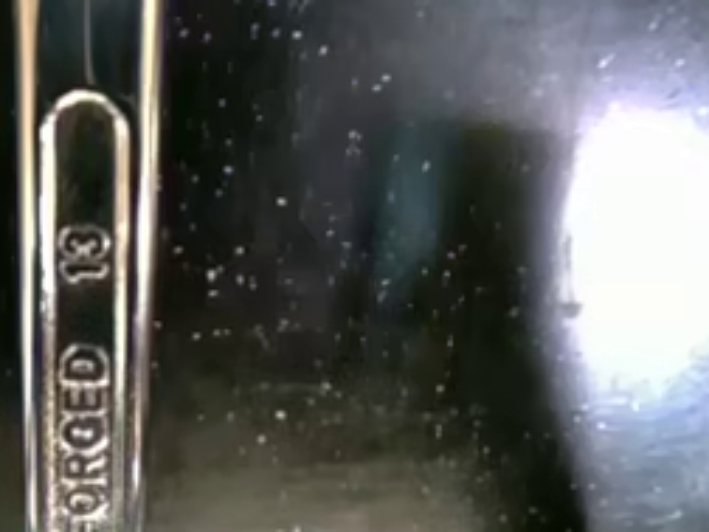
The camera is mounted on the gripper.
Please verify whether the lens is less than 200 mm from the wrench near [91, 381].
Yes.
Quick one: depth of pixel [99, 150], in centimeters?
8.1 cm.
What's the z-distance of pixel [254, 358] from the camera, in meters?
0.091 m.
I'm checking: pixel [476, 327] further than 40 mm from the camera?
Yes.
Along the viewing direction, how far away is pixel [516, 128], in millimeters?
87 mm.
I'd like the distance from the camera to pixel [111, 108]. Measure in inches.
3.1 in.
